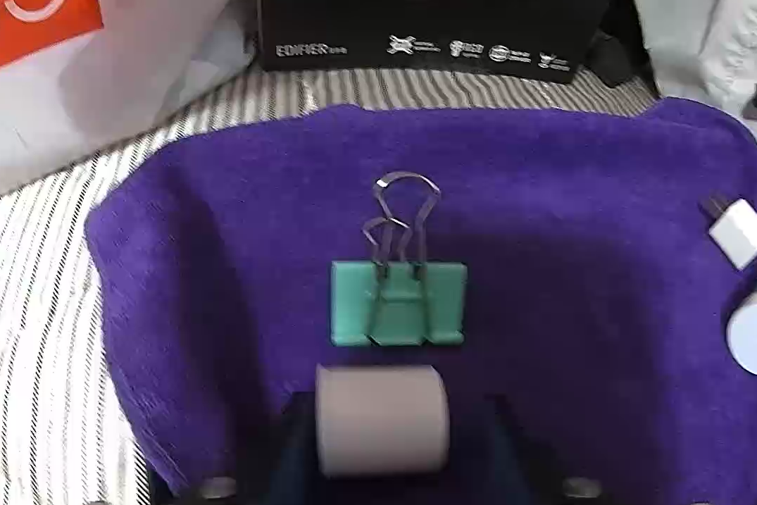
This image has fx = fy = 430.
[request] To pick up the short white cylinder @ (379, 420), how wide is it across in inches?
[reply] 1.3 in
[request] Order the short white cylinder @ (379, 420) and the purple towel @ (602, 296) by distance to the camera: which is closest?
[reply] The short white cylinder
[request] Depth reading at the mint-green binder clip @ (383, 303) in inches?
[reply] 5.2 in
